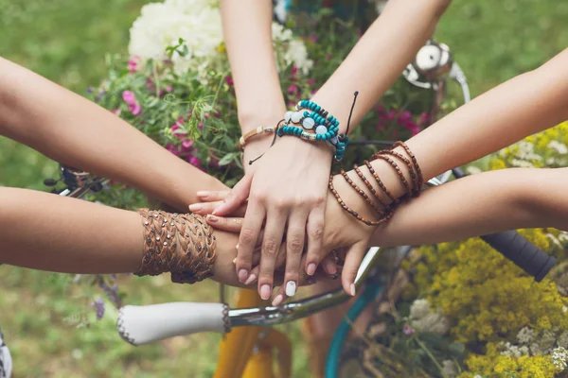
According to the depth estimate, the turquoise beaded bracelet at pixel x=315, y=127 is 103.9 cm from the camera.
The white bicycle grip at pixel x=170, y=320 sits 102.3 cm from the camera.
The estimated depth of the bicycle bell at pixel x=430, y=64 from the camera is 113.0 cm.
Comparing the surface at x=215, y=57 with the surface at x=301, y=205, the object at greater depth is the surface at x=215, y=57.
